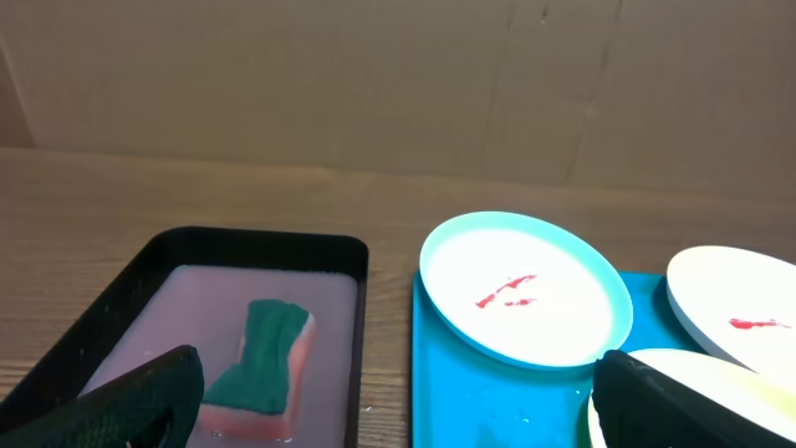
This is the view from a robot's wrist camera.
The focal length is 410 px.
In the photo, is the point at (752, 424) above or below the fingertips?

below

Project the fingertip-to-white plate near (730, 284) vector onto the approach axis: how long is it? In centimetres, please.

~25.4 cm

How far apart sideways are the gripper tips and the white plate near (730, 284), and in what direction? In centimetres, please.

right: 32.2 cm

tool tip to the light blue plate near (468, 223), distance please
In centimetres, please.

~32.8 cm

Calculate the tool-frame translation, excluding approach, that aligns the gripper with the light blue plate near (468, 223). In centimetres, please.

right: 7.0 cm, down: 10.8 cm

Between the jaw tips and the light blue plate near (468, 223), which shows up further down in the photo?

the jaw tips

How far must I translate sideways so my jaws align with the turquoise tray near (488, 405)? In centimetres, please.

right: 6.0 cm

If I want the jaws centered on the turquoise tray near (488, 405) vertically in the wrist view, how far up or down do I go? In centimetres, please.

down: 15.6 cm

